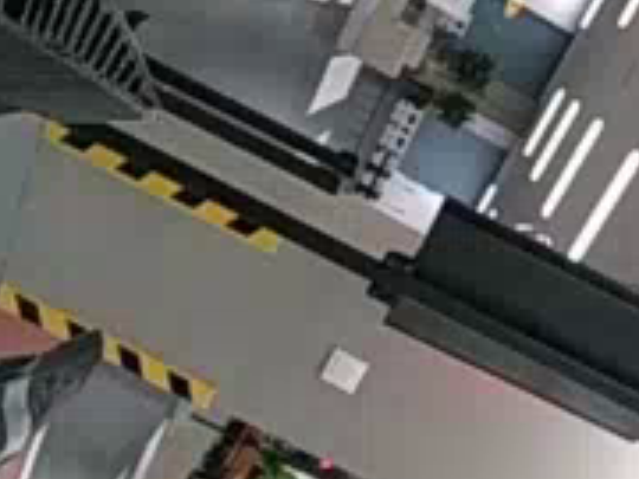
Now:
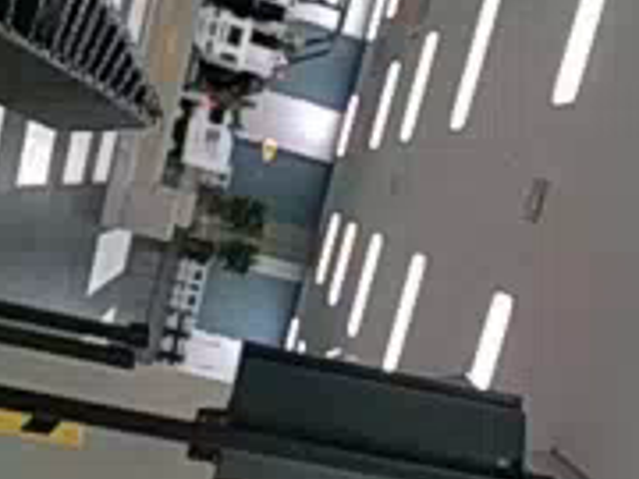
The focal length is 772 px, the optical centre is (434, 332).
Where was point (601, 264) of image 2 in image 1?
out of view
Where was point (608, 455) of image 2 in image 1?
out of view
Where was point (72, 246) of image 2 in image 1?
[305, 63]
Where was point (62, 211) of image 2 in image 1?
[304, 25]
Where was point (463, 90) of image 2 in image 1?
out of view
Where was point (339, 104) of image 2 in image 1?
out of view
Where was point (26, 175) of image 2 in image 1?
out of view
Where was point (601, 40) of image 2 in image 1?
out of view
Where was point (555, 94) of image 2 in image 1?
out of view
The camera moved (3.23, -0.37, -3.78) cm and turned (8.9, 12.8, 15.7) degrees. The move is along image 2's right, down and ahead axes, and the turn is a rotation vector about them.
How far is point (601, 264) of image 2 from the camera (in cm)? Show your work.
Same point in image 1: out of view, so can't triangulate
Depth by eye ≈ 347.2 cm
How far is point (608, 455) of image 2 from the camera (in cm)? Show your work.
Same point in image 1: out of view, so can't triangulate
Depth by eye ≈ 305.0 cm
